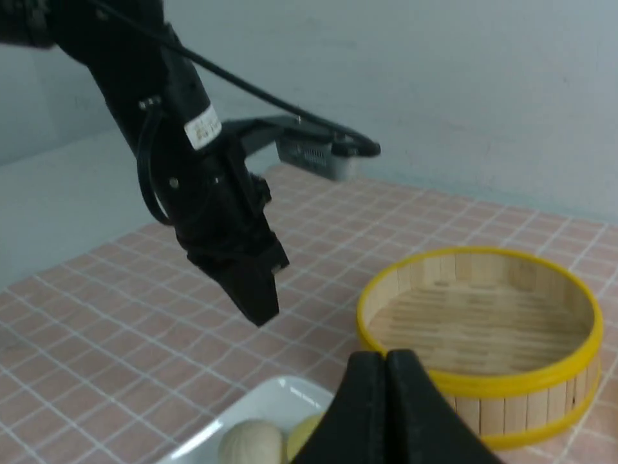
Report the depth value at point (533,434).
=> 18.1 inches.
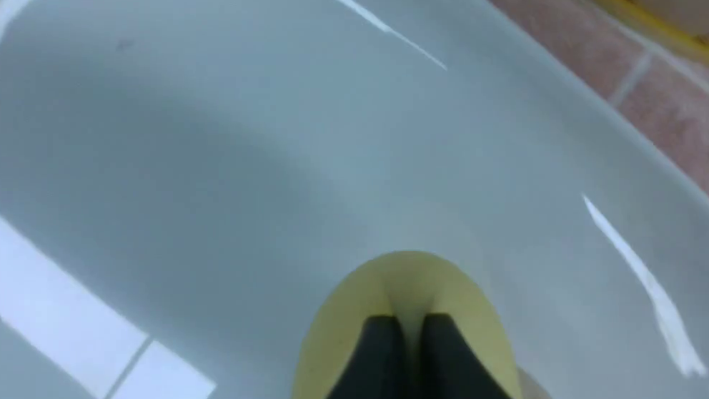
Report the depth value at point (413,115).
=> 7.1 inches.
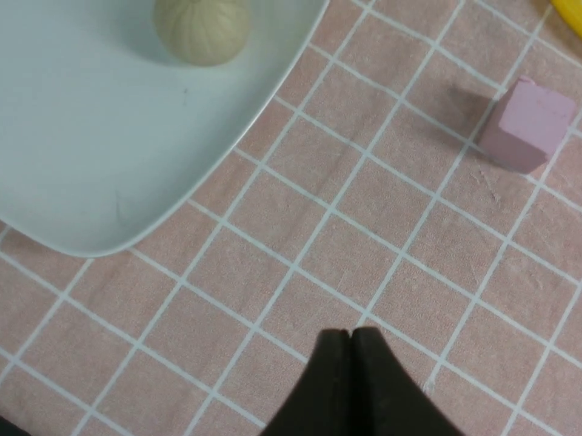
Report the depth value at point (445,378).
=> 11.9 inches.
